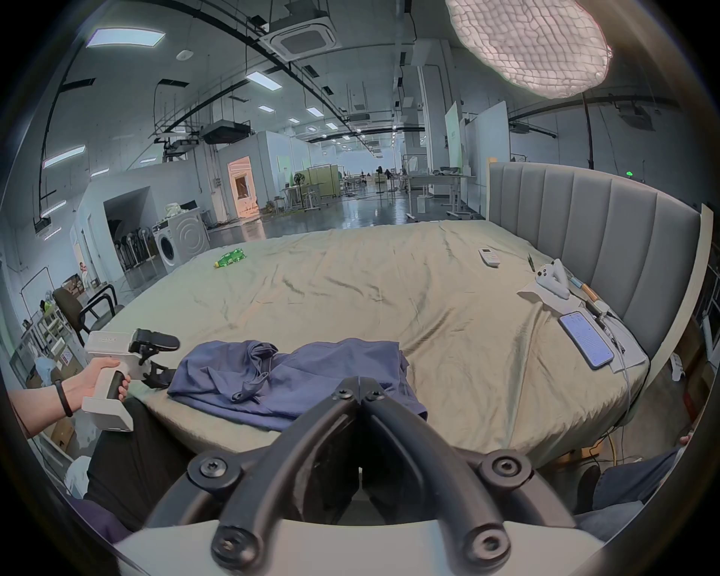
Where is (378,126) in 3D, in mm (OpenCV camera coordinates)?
(634, -5649, 6055)

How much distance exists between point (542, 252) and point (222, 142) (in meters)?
8.738

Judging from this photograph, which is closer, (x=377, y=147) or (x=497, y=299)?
(x=497, y=299)

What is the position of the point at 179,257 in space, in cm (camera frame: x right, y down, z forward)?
(-233.3, -38.9, 207.3)

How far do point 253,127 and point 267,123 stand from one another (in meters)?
0.511

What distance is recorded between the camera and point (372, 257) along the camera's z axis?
29.78 inches

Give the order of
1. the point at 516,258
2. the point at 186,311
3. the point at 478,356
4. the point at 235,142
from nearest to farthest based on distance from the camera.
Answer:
the point at 478,356
the point at 186,311
the point at 516,258
the point at 235,142

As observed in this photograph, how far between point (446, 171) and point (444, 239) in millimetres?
3013

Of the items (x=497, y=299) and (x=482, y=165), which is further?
(x=482, y=165)

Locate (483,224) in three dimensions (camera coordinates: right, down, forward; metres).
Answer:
(0.667, -0.343, 0.999)

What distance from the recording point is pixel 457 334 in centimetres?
37.9

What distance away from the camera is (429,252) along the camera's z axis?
73.7 cm

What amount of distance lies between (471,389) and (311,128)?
8.605m

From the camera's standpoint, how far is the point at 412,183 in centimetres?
295.7

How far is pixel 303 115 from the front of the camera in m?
5.797

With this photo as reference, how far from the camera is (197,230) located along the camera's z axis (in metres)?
2.314

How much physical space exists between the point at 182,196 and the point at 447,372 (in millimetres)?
8868

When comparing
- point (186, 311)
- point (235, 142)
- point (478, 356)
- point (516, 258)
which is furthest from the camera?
point (235, 142)

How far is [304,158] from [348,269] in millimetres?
7877

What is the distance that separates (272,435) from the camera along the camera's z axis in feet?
0.763

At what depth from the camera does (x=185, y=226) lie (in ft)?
6.881

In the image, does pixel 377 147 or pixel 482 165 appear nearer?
pixel 482 165

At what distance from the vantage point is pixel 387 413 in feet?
0.247
